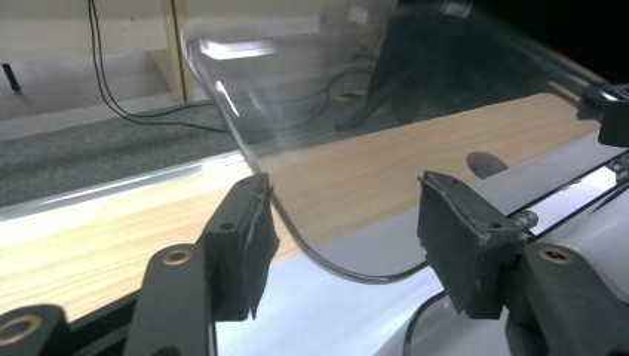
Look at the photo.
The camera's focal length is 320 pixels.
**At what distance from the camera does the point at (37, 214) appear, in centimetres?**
Around 20.9 cm.

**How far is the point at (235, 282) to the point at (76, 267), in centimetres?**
Around 16.8 cm.

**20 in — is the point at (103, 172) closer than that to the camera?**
No.

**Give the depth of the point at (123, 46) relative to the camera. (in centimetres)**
Around 105.7 cm.

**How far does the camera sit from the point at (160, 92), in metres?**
Around 1.345 m.

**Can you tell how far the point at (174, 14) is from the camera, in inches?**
Around 42.4 in.

